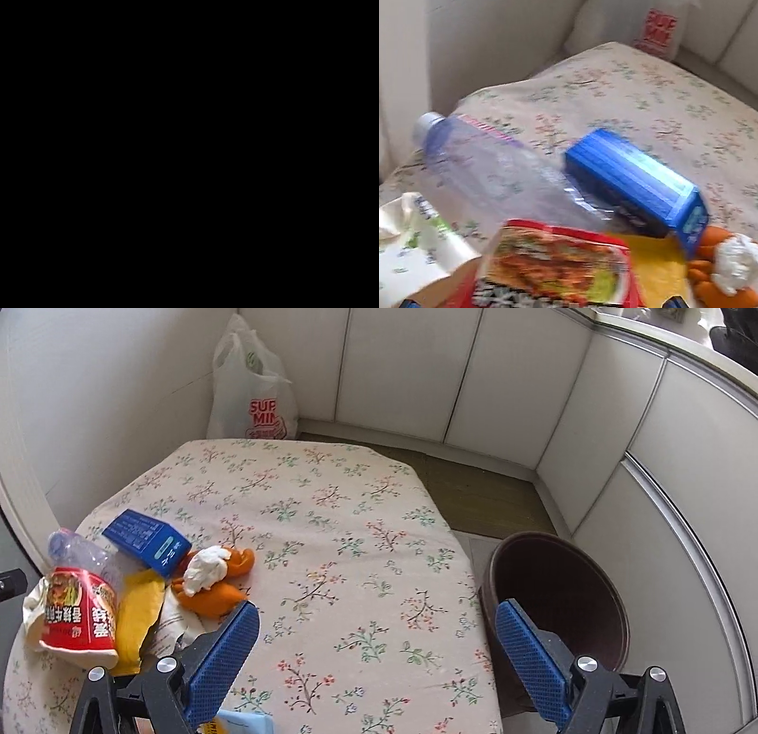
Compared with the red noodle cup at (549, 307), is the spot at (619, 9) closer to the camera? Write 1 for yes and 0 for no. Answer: 0
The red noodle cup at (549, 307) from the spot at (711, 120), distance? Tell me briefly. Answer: About 0.386 meters apart.
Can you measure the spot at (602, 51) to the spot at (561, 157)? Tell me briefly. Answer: Best guess: 0.226 meters.
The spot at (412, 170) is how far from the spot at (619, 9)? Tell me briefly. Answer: Just about 0.683 meters.
